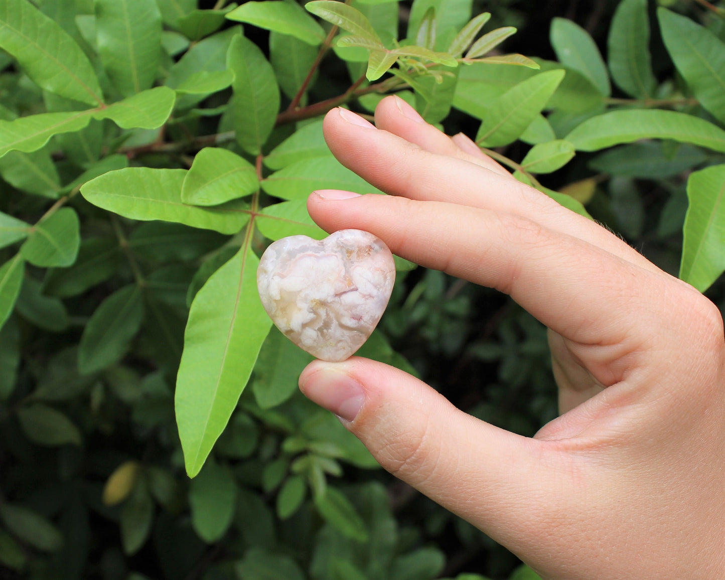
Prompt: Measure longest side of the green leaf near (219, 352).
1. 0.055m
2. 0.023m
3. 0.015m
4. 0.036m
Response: 1

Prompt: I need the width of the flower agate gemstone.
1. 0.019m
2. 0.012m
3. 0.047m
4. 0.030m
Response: 4

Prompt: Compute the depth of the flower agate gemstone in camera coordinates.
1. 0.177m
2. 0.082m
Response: 1

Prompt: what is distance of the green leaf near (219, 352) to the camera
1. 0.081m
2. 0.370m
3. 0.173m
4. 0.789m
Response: 3

